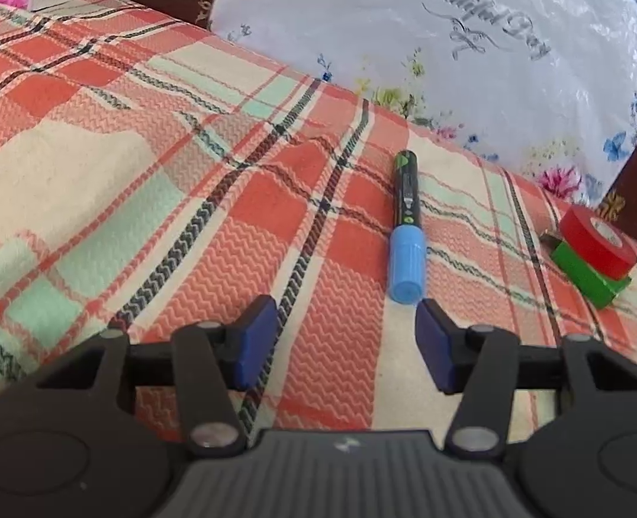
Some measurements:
Need depth of pixel [380, 377] from the camera. Round it. Don't use digits.
fifteen centimetres
If you measured straight from pixel [389, 26] to pixel [380, 57] with a ruler, what would you get? Round it. Don't use digits.
three centimetres
I'd like to know the distance between pixel [43, 459] and pixel [380, 377]. Round it. Don't use digits.
twelve centimetres
Looking at this photo, would you say pixel [43, 459] is nearer to the camera than pixel [236, 202]?
yes
Depth to pixel [356, 332], please. Round it. Don't use digits.
sixteen centimetres
What distance is pixel [380, 57] from the camera at? Round it. Don't use digits.
thirty-seven centimetres
Please compare pixel [48, 311] and pixel [389, 26] and say which is nearer to the camera.
pixel [48, 311]
